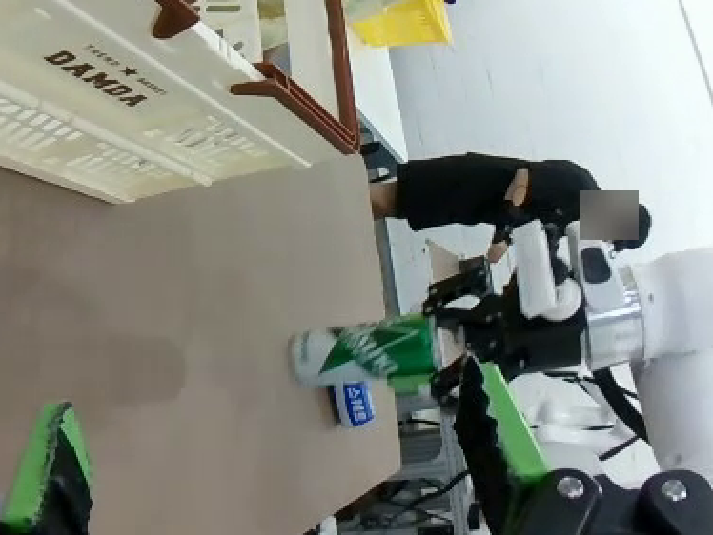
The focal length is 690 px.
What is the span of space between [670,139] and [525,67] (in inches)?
44.49

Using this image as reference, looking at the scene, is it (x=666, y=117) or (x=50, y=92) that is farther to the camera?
(x=666, y=117)

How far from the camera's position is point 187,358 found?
604 mm

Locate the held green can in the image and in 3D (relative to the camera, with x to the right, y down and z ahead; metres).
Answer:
(368,351), at (0.012, 0.075, 0.616)

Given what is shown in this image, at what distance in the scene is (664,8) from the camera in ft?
13.983

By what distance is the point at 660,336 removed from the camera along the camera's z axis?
0.569 metres

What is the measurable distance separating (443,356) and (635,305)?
0.579 ft

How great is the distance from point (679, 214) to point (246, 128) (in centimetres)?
443.3

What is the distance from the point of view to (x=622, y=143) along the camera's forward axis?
4.375m

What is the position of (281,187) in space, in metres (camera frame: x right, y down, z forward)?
(-0.096, -0.102, 0.876)

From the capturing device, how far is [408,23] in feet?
6.069

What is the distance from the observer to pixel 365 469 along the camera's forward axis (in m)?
1.021

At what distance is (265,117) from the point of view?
1.272 ft

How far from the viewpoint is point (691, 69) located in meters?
4.205

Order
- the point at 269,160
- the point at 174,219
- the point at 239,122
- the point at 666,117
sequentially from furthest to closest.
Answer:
the point at 666,117
the point at 174,219
the point at 269,160
the point at 239,122

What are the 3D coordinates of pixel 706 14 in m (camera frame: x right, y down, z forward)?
(2.473, -1.693, 4.156)

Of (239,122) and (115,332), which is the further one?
(115,332)

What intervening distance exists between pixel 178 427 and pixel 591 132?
14.369 ft

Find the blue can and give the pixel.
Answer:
(359, 406)
